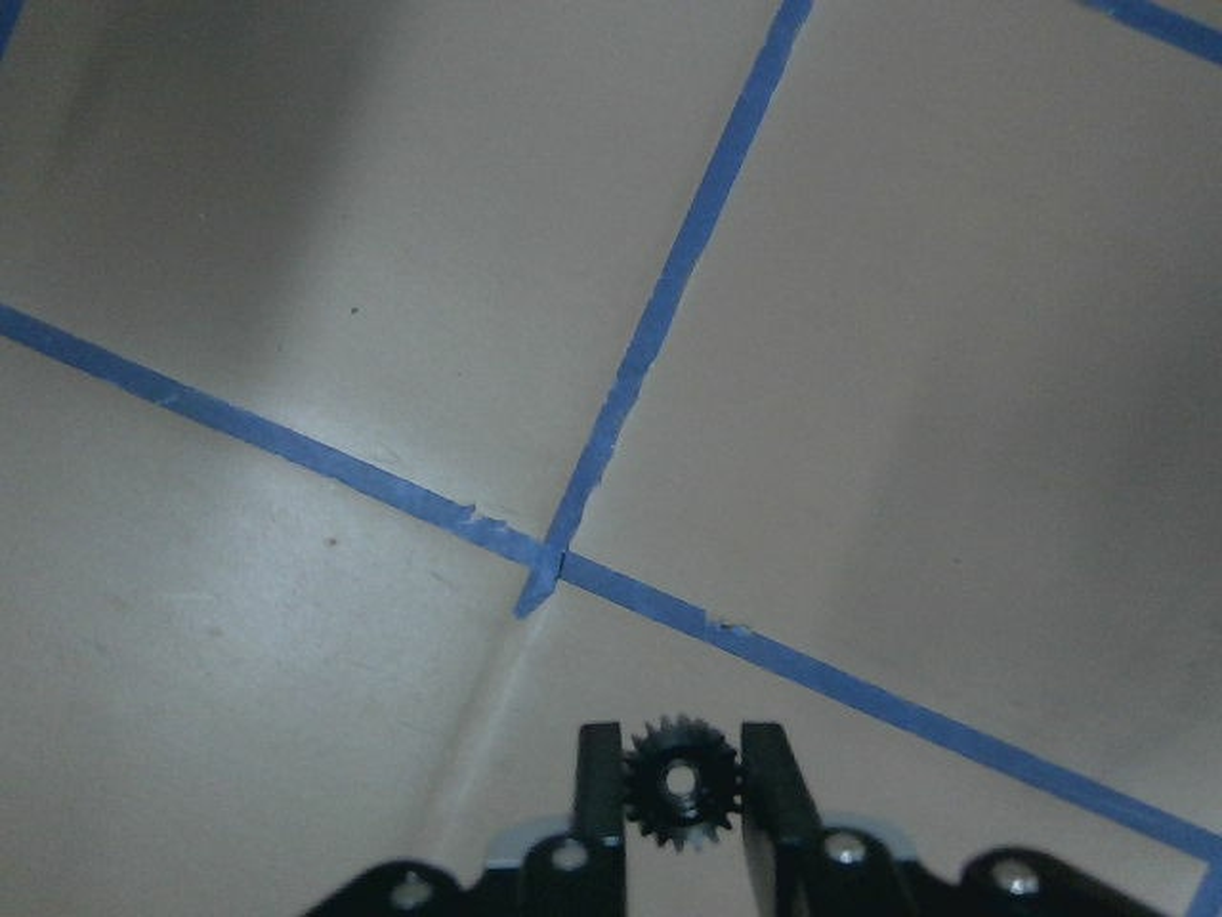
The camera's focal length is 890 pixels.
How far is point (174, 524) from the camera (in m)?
0.30
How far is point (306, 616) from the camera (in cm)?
30.3
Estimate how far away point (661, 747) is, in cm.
14.9
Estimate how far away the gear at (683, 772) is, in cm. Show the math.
Actual span ≈ 2.1 cm
Opposite edges: (683, 717), (683, 845)
Span in pixels = 845 - 717 = 128 px
Distance from the camera = focal length · actual span / span in pixels = 890 · 2.1 / 128 = 14.6 cm
